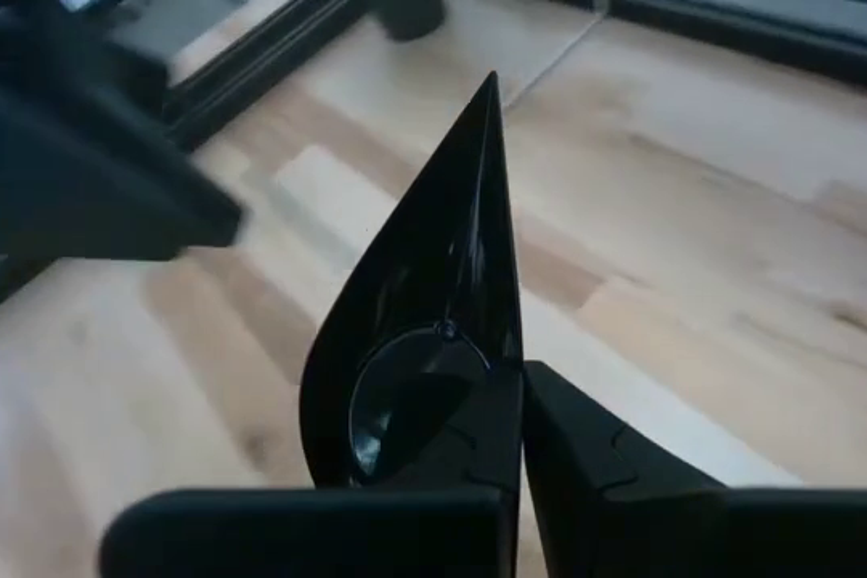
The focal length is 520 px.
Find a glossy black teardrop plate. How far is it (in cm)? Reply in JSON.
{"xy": [418, 336], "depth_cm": 11.1}
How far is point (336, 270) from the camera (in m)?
0.343
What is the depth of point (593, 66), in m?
0.381
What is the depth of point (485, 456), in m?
0.065
